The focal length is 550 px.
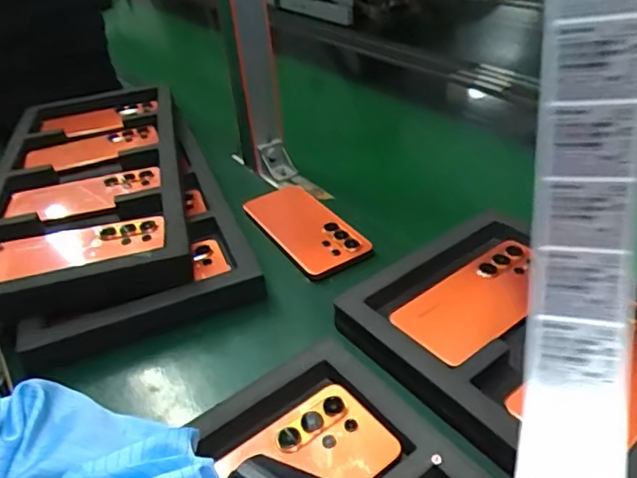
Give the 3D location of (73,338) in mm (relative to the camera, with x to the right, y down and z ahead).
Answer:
(-213, 87, 478)

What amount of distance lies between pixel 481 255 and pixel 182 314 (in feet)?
0.94

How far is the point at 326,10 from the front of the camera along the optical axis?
4.538ft

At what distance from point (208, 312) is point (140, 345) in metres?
0.07

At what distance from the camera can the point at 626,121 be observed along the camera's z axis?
258 millimetres

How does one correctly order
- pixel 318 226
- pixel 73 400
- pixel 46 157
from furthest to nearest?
pixel 46 157 > pixel 318 226 > pixel 73 400

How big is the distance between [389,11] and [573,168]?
1315 mm

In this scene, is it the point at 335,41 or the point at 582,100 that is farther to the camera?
the point at 335,41

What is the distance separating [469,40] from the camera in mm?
1603

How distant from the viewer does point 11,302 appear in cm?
48.4

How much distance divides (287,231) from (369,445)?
27.6 centimetres

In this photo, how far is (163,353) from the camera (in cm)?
49.1

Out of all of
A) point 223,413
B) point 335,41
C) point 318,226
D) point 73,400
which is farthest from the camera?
point 335,41

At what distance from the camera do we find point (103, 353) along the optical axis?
48.2cm

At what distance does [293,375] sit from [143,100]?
1.875 ft

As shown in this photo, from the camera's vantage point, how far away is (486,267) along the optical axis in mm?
519

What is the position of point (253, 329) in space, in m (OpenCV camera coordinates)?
(-0.060, 0.085, 0.513)

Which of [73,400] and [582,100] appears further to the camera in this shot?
[73,400]

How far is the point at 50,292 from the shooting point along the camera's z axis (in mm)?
485

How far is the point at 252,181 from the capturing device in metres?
0.72

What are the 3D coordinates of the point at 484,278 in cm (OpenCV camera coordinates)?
(15.4, 3.7, 51.0)

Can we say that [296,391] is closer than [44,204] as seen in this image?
Yes

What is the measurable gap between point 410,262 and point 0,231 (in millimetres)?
409
